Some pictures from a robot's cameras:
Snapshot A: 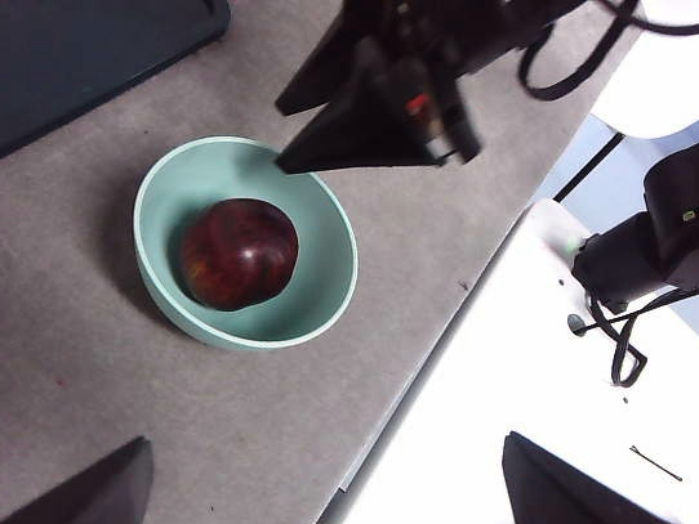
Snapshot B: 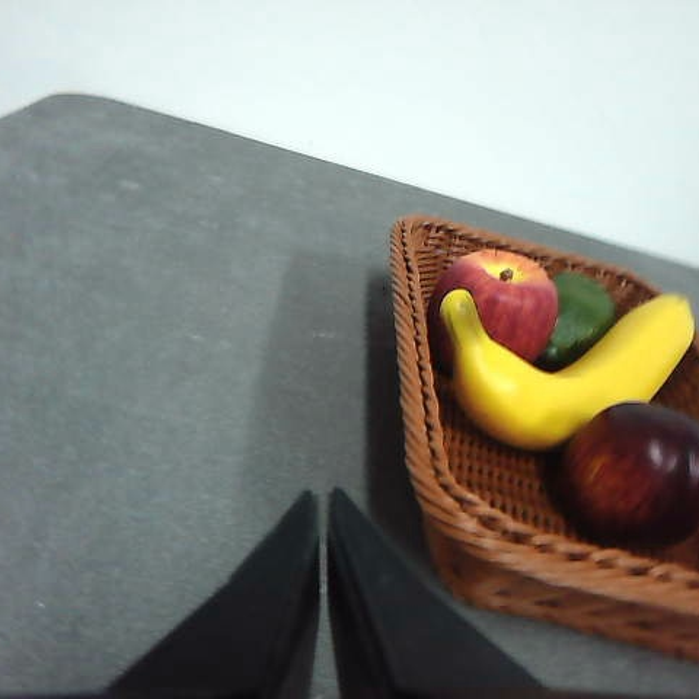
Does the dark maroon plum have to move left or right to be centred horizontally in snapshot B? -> left
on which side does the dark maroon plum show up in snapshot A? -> left
